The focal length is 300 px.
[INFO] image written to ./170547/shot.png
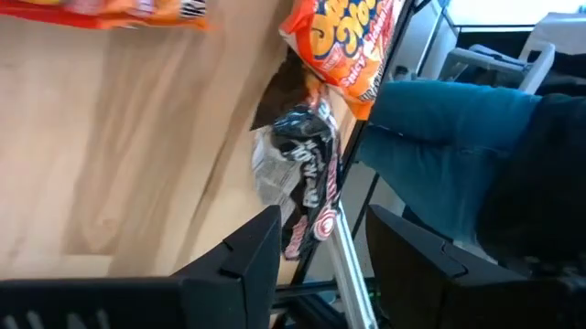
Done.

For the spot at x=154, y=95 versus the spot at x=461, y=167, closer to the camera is the spot at x=154, y=95.
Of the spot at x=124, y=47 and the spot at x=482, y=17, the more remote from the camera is the spot at x=482, y=17.
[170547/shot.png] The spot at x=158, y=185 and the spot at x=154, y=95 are 6 cm apart.
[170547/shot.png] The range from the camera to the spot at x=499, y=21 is 195 cm.
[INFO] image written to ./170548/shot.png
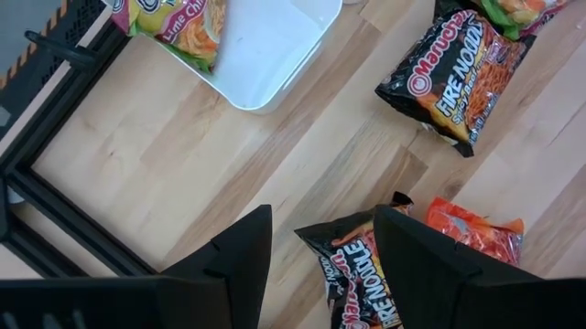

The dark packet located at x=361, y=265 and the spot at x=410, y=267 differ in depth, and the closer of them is the spot at x=410, y=267.
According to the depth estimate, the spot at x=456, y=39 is 29 cm from the camera.
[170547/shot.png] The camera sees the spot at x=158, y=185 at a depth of 19 cm.
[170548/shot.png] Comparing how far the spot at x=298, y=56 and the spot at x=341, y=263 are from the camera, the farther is the spot at x=298, y=56.
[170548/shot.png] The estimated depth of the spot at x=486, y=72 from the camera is 30 cm.
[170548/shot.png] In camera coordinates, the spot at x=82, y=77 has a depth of 33 cm.
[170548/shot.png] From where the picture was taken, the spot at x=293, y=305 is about 34 cm away.
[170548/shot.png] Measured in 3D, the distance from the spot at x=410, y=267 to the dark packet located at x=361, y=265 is 21 cm.
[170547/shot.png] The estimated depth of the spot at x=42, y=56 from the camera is 13 cm.
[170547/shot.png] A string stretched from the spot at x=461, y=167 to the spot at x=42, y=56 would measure 67 cm.
